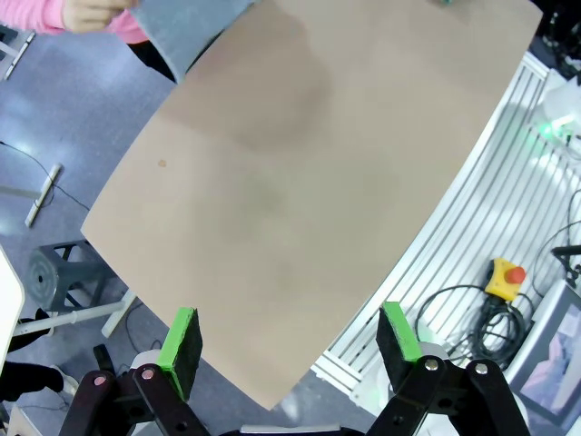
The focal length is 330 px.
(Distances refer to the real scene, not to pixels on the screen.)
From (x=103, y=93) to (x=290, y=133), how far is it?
176.2cm

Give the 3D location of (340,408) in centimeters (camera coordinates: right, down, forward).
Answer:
(24.6, 88.3, 140.0)

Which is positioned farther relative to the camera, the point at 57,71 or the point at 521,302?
the point at 57,71

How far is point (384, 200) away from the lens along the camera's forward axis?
59.0 centimetres

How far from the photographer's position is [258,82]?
2.113 ft

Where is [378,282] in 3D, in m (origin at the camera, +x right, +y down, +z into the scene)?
(0.161, 0.107, 0.580)

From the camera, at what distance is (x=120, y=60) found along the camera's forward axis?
175.7 centimetres

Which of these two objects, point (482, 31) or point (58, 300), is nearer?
point (482, 31)

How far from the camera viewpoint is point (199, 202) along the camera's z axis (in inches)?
25.30

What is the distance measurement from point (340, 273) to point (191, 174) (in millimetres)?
356

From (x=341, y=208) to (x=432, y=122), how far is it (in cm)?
25.3

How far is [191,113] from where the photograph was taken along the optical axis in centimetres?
66.2

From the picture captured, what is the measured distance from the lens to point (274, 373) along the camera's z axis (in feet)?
1.947

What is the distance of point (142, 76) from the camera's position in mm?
1712

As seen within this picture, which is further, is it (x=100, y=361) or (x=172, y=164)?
(x=100, y=361)

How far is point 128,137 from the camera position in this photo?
1.689m

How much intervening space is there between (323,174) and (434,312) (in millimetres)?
403

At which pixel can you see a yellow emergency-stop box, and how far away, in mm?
(506, 277), 601 mm
